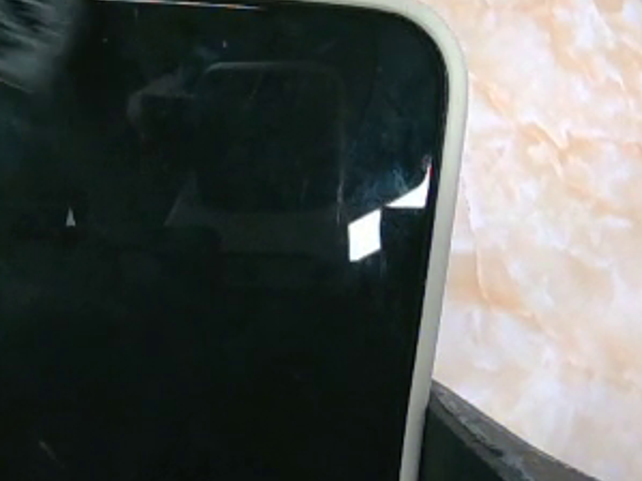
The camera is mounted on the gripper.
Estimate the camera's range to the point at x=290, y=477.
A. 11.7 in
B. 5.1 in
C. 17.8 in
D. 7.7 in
B.

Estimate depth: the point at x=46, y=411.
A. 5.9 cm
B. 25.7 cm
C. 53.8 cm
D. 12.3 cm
D.

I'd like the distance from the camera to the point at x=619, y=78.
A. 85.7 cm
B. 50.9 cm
B.

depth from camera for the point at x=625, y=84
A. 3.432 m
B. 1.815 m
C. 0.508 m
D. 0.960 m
C.

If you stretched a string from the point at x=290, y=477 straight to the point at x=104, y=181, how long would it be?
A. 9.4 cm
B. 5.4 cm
B.

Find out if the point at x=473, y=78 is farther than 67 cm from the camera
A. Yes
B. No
B.

